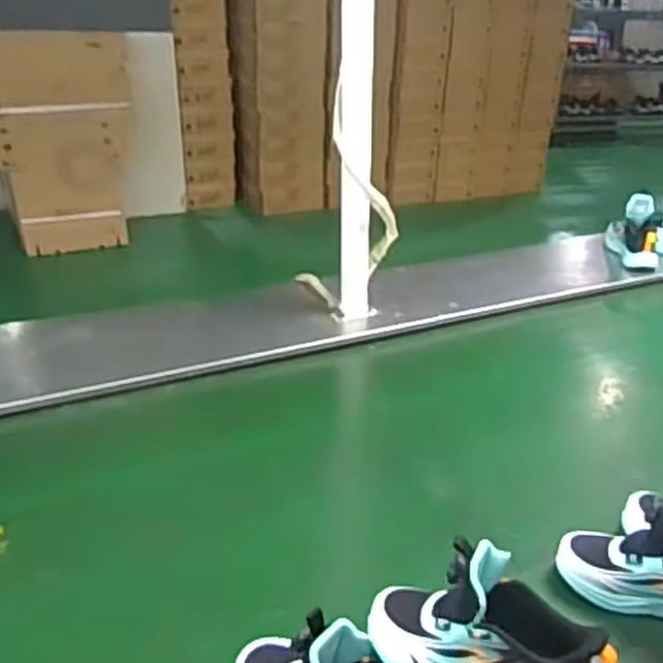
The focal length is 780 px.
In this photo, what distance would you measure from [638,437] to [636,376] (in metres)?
0.174

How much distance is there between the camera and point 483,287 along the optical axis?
5.297 ft

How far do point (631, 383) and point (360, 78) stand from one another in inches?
25.68

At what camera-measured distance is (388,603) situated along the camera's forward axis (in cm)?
71.4

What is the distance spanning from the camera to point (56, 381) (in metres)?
1.238

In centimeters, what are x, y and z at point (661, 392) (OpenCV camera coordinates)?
(54.9, 10.1, 120.9)

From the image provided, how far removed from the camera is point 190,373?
1.183m

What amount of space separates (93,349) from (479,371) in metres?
0.610

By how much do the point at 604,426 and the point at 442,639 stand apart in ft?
1.973

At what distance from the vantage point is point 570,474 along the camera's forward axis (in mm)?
1004

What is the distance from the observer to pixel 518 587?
26.05 inches

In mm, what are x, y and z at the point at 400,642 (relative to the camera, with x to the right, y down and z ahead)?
(66, 282, 689)

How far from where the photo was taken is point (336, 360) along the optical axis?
1252 millimetres

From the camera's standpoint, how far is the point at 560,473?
1001mm

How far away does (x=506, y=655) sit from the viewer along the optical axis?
0.642 m

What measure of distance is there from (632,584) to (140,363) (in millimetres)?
857

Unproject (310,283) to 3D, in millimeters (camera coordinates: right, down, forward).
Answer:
(-25, -79, 1368)
